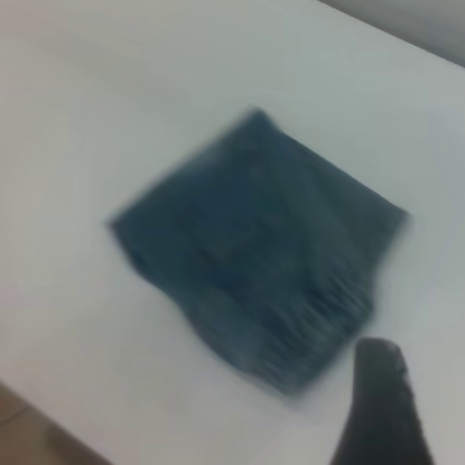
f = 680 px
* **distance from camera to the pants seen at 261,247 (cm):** 68
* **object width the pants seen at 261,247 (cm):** 26
